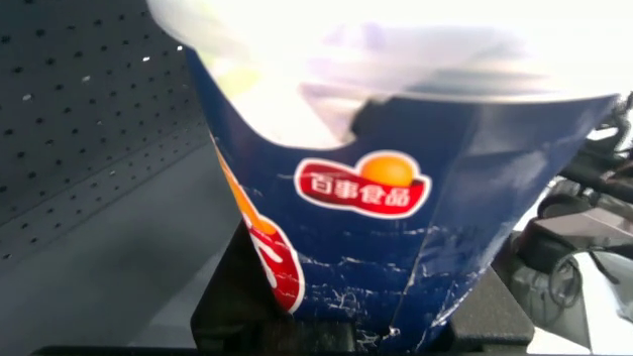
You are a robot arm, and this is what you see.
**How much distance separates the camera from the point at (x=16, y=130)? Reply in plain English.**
Roughly 272 mm from the viewpoint.

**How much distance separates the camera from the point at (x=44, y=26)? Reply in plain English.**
Roughly 255 mm from the viewpoint.

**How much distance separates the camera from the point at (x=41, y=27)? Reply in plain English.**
Roughly 253 mm from the viewpoint.

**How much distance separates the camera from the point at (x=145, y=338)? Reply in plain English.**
Roughly 295 mm from the viewpoint.

